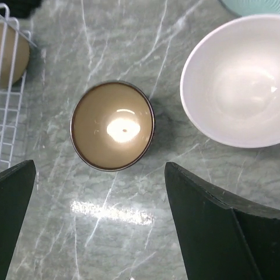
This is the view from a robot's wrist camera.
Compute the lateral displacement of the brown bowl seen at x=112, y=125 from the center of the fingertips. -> right: 0.5 inches
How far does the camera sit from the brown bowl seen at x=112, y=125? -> ~13.4 inches
